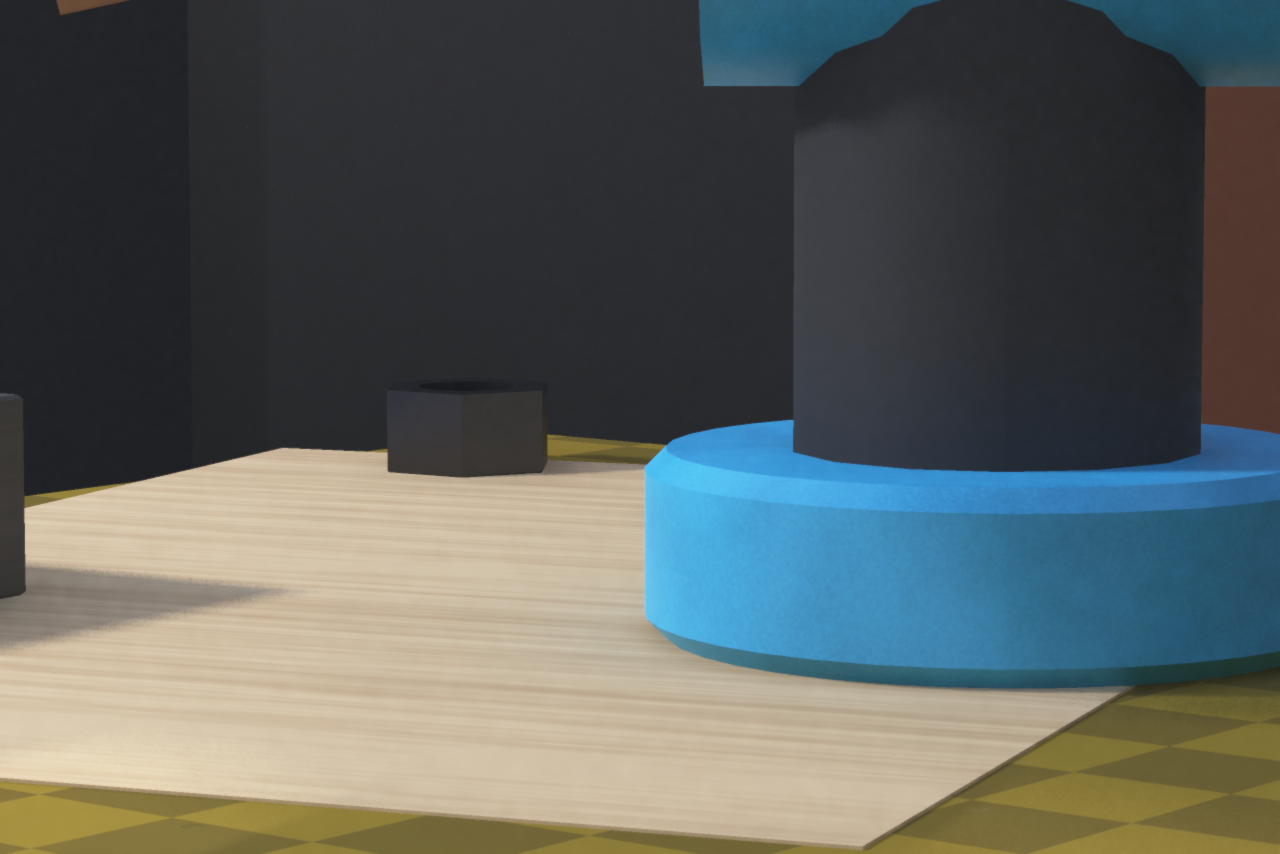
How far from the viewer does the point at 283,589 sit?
85.2 centimetres

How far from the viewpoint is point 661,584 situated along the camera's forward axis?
775 mm

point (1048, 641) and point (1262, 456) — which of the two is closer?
point (1048, 641)

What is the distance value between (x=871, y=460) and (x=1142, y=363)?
0.052 meters

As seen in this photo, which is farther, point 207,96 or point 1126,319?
point 207,96

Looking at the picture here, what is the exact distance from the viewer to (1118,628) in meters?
0.732

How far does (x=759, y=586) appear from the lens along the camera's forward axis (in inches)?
29.41

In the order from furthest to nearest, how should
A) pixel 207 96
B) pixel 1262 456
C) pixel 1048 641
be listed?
1. pixel 207 96
2. pixel 1262 456
3. pixel 1048 641

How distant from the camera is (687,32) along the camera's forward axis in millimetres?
4379

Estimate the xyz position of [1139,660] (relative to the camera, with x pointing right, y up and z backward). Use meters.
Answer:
(0.086, -0.040, -0.733)

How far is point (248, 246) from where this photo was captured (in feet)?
14.150

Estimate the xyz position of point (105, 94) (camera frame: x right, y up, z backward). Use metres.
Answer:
(-0.495, 0.308, -3.934)

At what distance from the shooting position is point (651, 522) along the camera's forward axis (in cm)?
78.1

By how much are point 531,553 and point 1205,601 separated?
20.7 centimetres

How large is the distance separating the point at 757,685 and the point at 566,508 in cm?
24.6

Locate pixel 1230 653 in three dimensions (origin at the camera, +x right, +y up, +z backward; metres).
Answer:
(0.103, -0.040, -0.742)

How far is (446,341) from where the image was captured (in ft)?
14.315

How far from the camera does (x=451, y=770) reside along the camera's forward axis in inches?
25.98

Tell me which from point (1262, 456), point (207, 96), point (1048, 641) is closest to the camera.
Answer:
point (1048, 641)

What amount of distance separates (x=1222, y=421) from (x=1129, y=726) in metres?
0.649

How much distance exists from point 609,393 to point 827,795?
148.20 inches

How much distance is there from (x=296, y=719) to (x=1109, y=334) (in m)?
0.163
